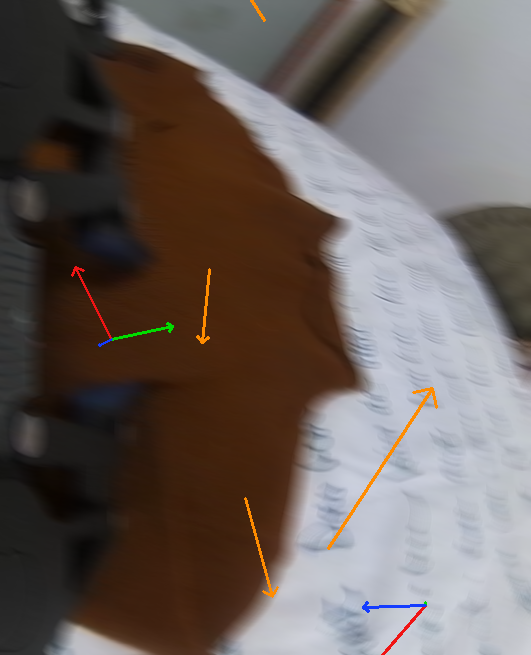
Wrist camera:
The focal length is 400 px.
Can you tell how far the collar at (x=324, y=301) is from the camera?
26.5 cm.
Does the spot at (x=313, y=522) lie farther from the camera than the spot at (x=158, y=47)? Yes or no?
No.
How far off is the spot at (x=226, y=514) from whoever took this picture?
13.9 cm.
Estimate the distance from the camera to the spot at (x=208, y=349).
18.4 cm.
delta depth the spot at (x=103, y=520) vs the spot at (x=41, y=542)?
2.5 cm.
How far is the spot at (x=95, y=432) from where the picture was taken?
7.9 cm.
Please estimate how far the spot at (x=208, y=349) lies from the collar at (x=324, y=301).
10.7 cm.
